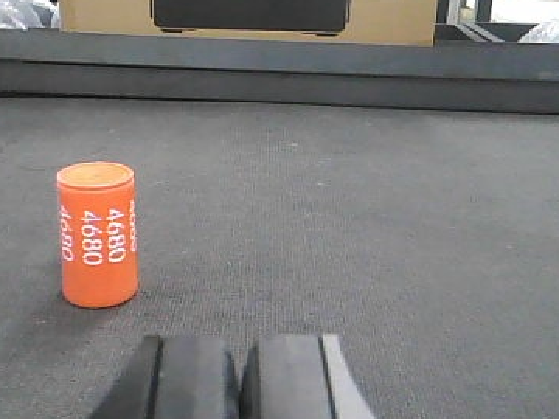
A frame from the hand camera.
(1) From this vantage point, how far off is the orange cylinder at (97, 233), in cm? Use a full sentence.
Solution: The orange cylinder at (97, 233) lies at roughly 43.4 centimetres from the camera.
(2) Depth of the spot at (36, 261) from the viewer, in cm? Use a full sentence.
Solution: Seen from the camera, the spot at (36, 261) lies at a depth of 50.8 centimetres.
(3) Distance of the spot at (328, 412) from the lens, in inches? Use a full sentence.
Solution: The distance between the lens and the spot at (328, 412) is 3.7 inches.
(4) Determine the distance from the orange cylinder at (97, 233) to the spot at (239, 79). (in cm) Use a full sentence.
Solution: The distance separating the orange cylinder at (97, 233) and the spot at (239, 79) is roughly 51.4 centimetres.
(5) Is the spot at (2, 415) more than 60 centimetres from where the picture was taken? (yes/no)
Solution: no
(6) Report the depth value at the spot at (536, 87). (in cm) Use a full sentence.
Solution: From the viewpoint of this photo, the spot at (536, 87) is 92.9 centimetres away.
